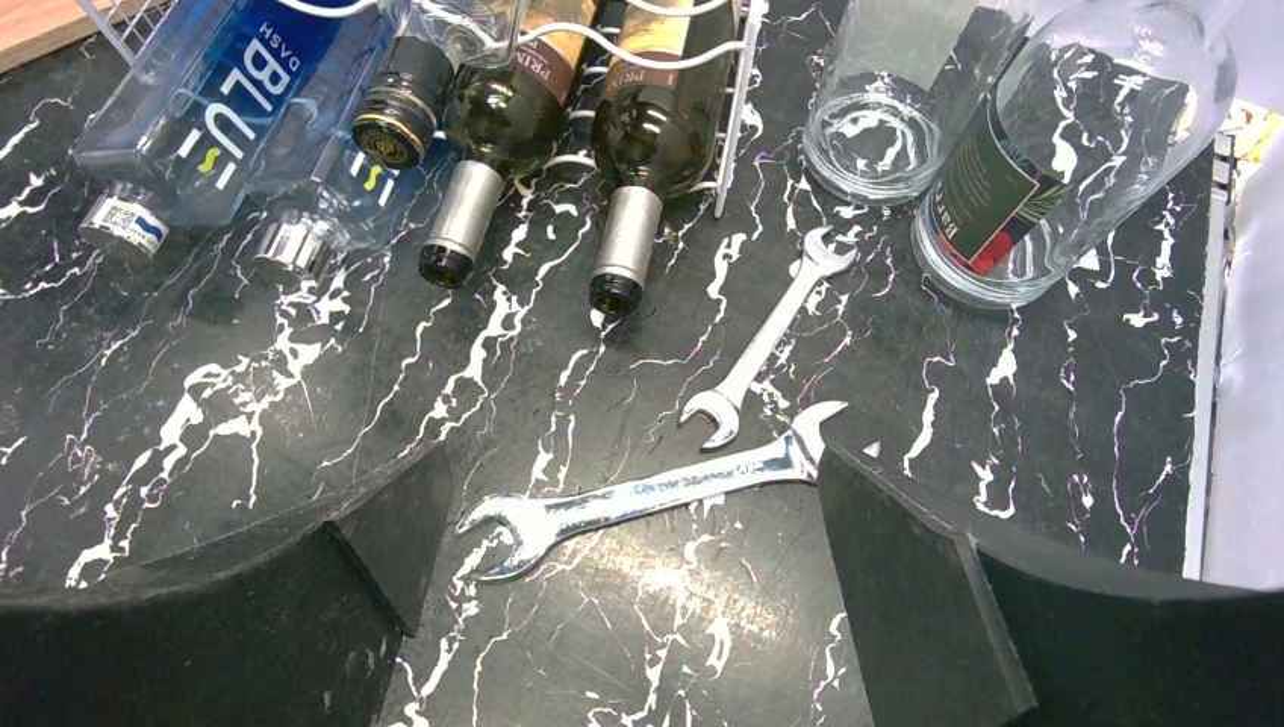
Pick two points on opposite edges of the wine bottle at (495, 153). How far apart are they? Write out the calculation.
Physical span ≈ 14.1 cm
Opposite edges: (461, 283), (524, 46)
Span in the image = √((524 − 461)² + (283 − 46)²) = 245 px
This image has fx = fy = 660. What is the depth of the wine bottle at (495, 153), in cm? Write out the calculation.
Distance = focal length × physical span / span in the image = 660 × 14.1 / 245 = 38.0 cm
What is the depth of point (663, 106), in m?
0.367
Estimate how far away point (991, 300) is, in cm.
39.0
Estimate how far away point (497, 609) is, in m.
0.322
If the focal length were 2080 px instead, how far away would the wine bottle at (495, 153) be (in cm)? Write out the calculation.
Distance = focal length × physical span / span in the image = 2080 × 14.1 / 245 = 119.7 cm
